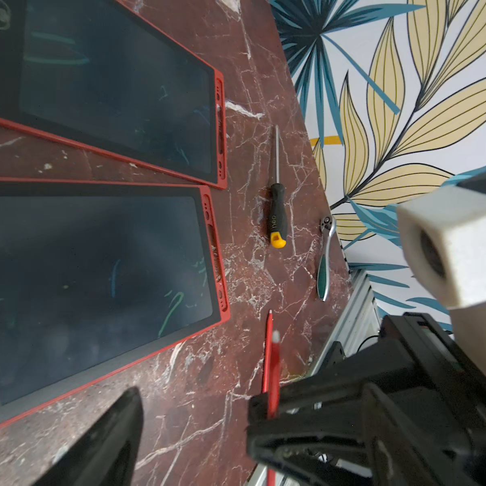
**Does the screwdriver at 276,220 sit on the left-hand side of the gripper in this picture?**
No.

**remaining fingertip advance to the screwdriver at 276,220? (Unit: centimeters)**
28.4 centimeters.

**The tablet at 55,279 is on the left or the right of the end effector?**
Left.

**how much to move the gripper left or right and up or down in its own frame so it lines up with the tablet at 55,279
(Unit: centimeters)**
Left by 13.8 centimeters, then down by 2.1 centimeters.

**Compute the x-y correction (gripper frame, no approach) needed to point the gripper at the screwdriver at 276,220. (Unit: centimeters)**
Right by 3.7 centimeters, then down by 5.6 centimeters.

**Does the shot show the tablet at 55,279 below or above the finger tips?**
Above.

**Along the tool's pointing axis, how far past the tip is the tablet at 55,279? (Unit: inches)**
3.9 inches.

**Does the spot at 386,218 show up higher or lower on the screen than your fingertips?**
Higher.

